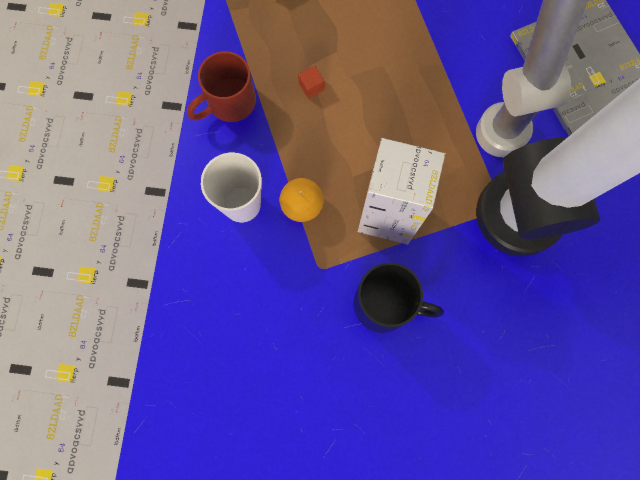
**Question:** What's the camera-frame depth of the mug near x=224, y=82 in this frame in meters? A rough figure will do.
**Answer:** About 0.91 m

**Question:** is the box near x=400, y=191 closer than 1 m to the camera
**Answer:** Yes

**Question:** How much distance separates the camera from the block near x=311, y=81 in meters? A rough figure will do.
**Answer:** About 0.88 m

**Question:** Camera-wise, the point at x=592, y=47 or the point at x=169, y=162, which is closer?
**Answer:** The point at x=592, y=47

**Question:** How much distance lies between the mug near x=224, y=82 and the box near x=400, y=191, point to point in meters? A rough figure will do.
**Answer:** About 0.39 m

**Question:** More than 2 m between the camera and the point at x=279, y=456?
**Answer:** No

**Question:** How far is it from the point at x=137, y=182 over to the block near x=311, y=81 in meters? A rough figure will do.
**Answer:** About 0.85 m

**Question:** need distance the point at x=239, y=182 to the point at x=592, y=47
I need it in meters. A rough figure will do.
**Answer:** About 0.58 m

